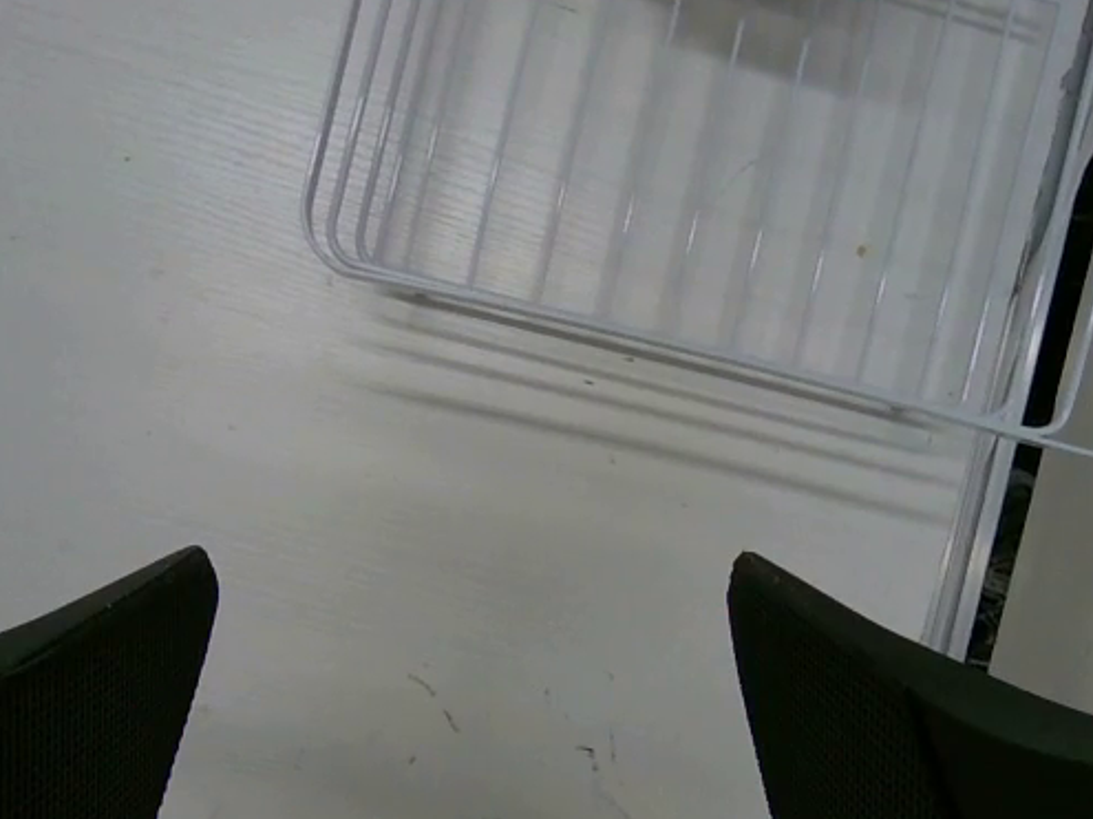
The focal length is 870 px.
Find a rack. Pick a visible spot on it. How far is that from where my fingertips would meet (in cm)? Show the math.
Where the fingertips would meet: at (471, 571), depth ≈ 14.9 cm
Rack: at (769, 157), depth ≈ 40.7 cm
Forward = object depth - fingertip depth = 40.7 - 14.9 = 25.8 cm
Right of the fingertips ≈ 13.0 cm
Down from the fingertips ≈ -16.6 cm
Straight-line distance = √(forward² + right² + down²) = √(25.8² + 13.0² + (-16.6)²) = 33.3 cm
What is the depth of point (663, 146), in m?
0.404
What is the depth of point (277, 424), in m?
0.398
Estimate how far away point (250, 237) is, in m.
0.394
